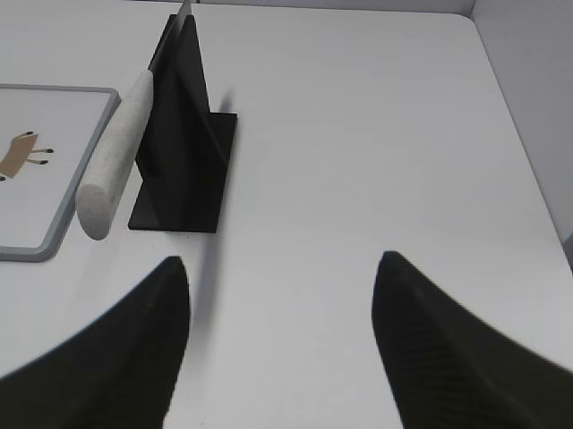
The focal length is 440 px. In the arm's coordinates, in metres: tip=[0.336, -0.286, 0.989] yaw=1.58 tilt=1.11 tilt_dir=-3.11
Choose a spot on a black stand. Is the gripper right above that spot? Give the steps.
Black stand: pixel (183, 134)
Going straight down, the gripper lands: below the image
Gap right in the image ≈ -0.085 m
Gap up in the image ≈ 0.217 m
Image right, in the arm's axes = (cos(yaw), sin(yaw)) = (cos(1.58), sin(1.58)) = (-0.009, 1.000)
Image up, in the arm's axes = (-sin(yaw), cos(yaw)) = (-1.000, -0.009)
Move = gap right * image right + gap up * image up = -0.085 * (-0.009, 1.000) + 0.217 * (-1.000, -0.009) = (-0.216, -0.087) m
Goal = tip + move = (0.336, -0.286) + (-0.216, -0.087) = (0.120, -0.373) m
Distance to move = sqrt((-0.216)^2 + (-0.087)^2) = 0.233 m
Lined up (within 0.02 m)? 0.233 >= 0.02, so no
